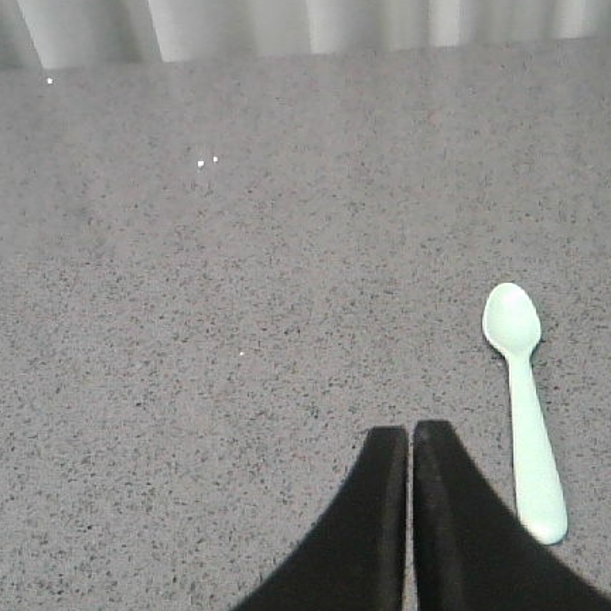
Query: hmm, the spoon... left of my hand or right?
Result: right
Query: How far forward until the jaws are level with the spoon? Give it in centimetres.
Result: 26.9
